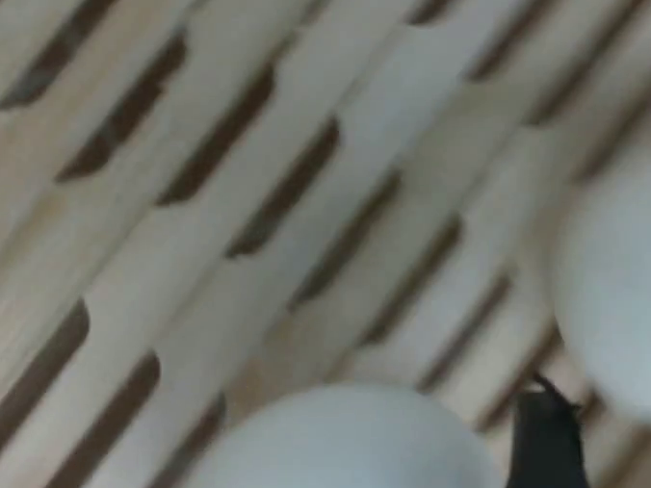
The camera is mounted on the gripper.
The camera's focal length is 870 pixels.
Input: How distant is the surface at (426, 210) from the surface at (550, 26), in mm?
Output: Around 40 mm
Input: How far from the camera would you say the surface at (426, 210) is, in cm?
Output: Around 15.5 cm
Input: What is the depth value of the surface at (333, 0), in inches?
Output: Around 5.8 in
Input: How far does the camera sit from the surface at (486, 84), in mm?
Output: Around 153 mm
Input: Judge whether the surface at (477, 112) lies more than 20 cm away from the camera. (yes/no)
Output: No
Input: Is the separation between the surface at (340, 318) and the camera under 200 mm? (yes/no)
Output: Yes
